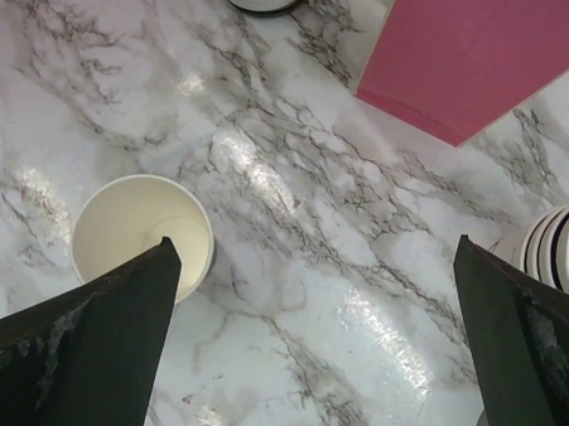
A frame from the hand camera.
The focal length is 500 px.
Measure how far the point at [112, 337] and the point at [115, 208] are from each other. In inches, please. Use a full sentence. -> The real-world distance between the point at [112, 337] and the point at [115, 208] is approximately 10.0 inches.
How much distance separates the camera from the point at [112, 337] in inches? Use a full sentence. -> In camera coordinates, the point at [112, 337] has a depth of 4.4 inches.
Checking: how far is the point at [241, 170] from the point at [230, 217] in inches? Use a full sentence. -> The direct distance between the point at [241, 170] and the point at [230, 217] works out to 1.7 inches.
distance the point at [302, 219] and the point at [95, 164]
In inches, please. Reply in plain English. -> Straight-line distance, the point at [302, 219] to the point at [95, 164]: 7.3 inches.
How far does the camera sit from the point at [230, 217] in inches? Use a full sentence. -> From where the picture was taken, the point at [230, 217] is about 17.2 inches away.
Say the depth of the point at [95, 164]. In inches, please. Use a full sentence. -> The image puts the point at [95, 164] at a depth of 17.5 inches.
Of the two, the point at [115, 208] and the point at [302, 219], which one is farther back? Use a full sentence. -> In terms of distance to the camera, between the point at [115, 208] and the point at [302, 219] the larger belongs to the point at [302, 219].
